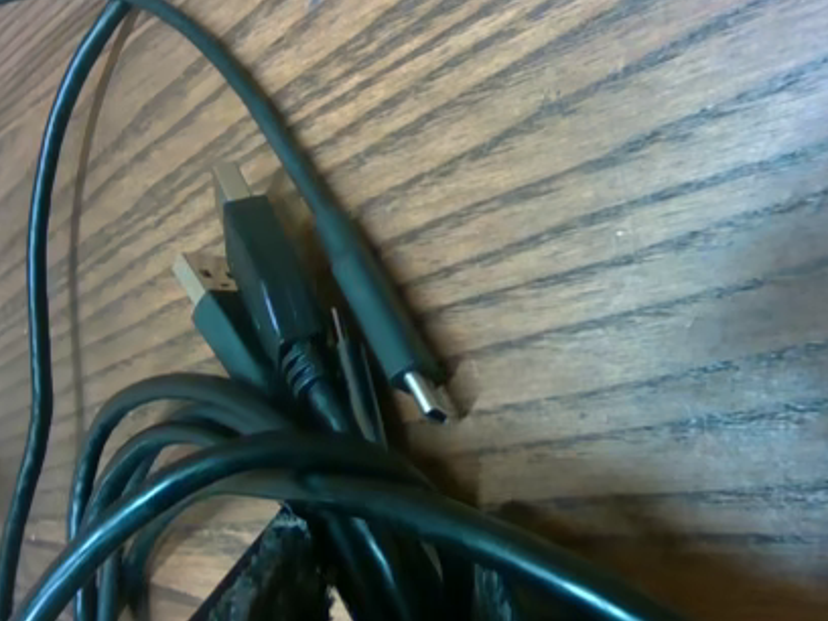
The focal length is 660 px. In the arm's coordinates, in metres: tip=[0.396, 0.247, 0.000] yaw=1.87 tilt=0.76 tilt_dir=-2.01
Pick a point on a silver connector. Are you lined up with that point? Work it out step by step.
Silver connector: at (429, 396)
Spot straight below the gripper: (406, 542)
Error right in the image ≈ 0.000 m
Error up in the image ≈ 0.021 m
Image right, in the arm's axes = (cos(yaw), sin(yaw)) = (cos(1.87), sin(1.87)) = (-0.295, 0.956)
Image up, in the arm's axes = (-sin(yaw), cos(yaw)) = (-0.956, -0.295)
Move = error right × image right + error up × image up = 0.000 × (-0.295, 0.956) + 0.021 × (-0.956, -0.295) = (-0.020, -0.006) m
Goal = tip + move = (0.396, 0.247) + (-0.020, -0.006) = (0.376, 0.241) m
Length of the move = √((-0.020)² + (-0.006)²) = 0.021 m
Lined up (within 0.02 m)? 0.021 ≥ 0.02, so no
